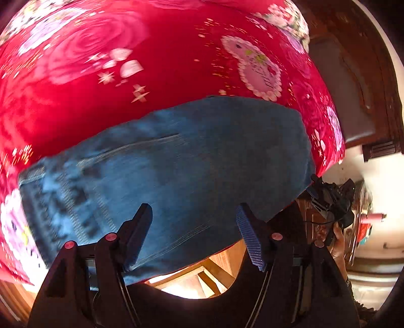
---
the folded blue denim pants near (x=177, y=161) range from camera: 19.5 cm
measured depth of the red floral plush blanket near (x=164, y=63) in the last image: 23.8 cm
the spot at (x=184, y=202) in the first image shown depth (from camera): 19.7 cm
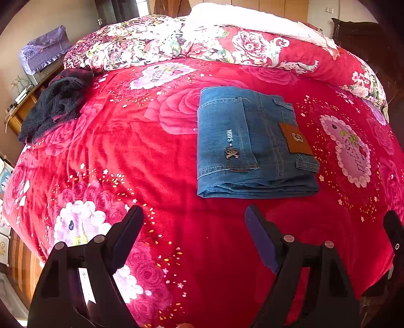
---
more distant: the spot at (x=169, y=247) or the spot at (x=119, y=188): the spot at (x=119, y=188)
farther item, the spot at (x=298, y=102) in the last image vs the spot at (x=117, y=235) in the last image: the spot at (x=298, y=102) in the last image
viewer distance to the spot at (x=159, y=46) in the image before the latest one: 23.7 cm
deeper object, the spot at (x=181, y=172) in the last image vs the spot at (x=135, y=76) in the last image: the spot at (x=135, y=76) in the last image
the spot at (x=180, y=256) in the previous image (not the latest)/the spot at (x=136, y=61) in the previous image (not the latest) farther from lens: the spot at (x=136, y=61) in the previous image (not the latest)
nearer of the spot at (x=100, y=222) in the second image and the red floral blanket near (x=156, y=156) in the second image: the spot at (x=100, y=222) in the second image
